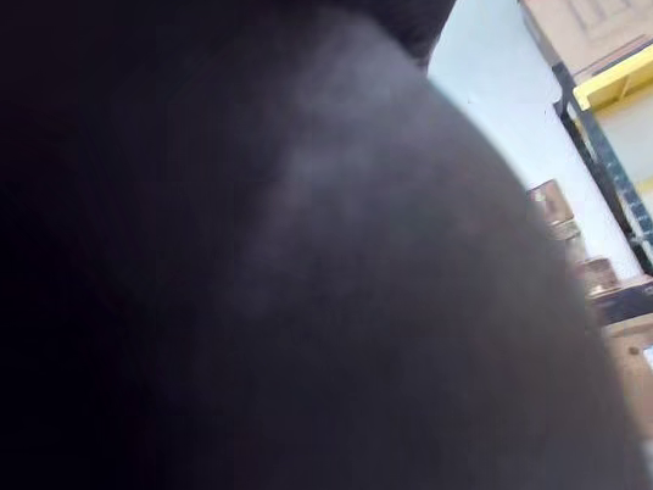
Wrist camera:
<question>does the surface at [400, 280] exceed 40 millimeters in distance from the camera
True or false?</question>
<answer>true</answer>
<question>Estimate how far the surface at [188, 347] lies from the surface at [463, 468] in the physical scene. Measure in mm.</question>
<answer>51</answer>
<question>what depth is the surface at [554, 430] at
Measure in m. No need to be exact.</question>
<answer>0.07</answer>
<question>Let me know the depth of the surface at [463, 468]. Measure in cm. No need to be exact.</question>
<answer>6</answer>
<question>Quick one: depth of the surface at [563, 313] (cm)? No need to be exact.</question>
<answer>8</answer>
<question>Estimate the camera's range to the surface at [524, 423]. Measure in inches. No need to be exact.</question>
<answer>3</answer>
